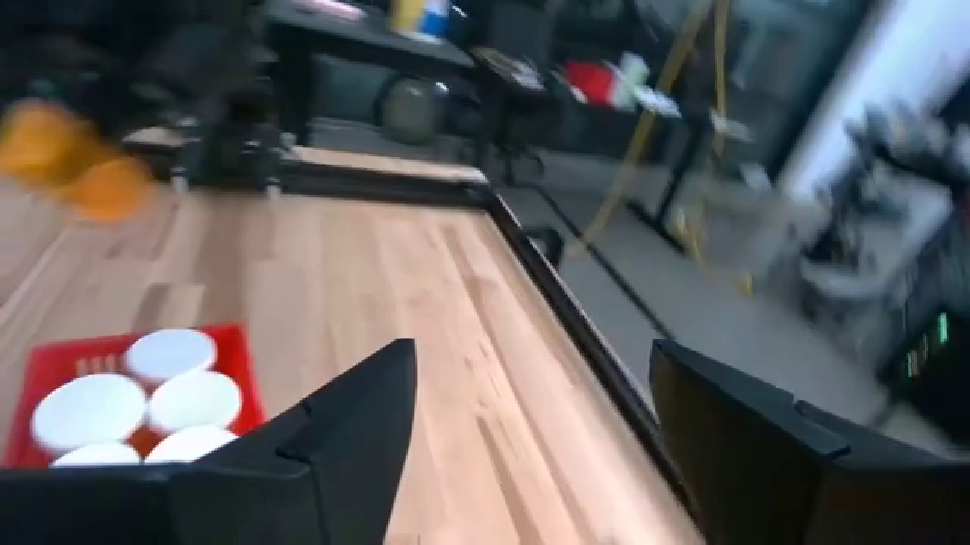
Query: For a person standing where the camera is and facing the same way, which hand, left or right, is nearer to the white cap near [88, 414]? Format: JSON
Result: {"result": "left"}
Query: If the image is split into two equal columns numbered 0 and 1 from the right, which holds the white cap near [88, 414], column 1 or column 0? Format: JSON
Result: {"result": "column 1"}
